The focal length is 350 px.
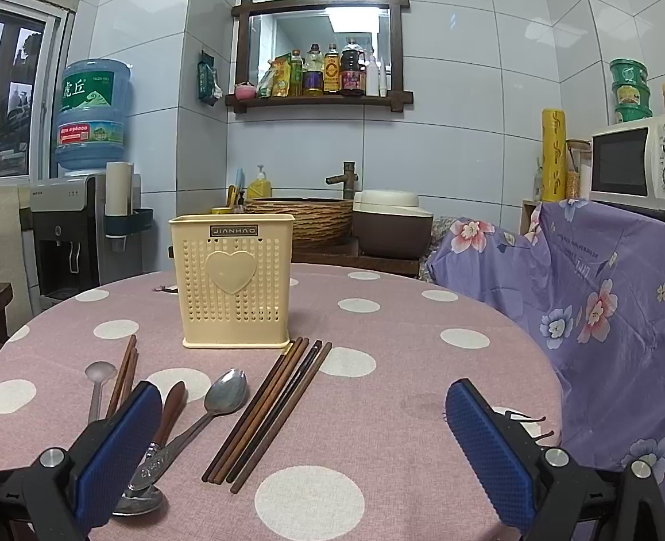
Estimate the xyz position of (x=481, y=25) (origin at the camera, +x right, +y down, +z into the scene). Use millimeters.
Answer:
(678, -1072, 1173)

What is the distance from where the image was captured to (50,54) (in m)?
0.836

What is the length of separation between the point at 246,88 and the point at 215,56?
202 millimetres

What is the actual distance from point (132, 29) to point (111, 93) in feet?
1.223

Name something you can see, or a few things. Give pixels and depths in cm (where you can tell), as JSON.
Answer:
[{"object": "steel spoon", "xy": [213, 410], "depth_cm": 28.1}, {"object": "basin counter", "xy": [331, 233], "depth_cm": 111.1}, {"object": "round pink polka-dot table", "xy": [360, 405], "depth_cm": 31.2}, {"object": "flowered purple cloth", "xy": [647, 325]}, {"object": "wooden-handled spoon", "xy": [167, 419]}, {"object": "microwave", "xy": [641, 164]}]

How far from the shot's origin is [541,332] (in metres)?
0.884

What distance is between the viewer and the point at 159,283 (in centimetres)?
66.5

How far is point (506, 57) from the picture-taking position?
119.5 cm

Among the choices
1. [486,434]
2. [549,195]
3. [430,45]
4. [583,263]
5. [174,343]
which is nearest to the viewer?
[486,434]

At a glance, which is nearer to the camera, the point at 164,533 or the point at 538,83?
the point at 164,533

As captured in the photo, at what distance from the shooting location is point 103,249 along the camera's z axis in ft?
3.116

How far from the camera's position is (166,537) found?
14.8cm

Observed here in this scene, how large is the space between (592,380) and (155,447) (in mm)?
859

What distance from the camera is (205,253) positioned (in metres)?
0.376

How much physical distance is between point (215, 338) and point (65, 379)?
0.191 meters

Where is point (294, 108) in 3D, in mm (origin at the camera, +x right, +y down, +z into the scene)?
(-148, -686, 1379)

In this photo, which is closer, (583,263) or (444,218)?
(583,263)

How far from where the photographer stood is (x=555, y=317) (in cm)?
90.2
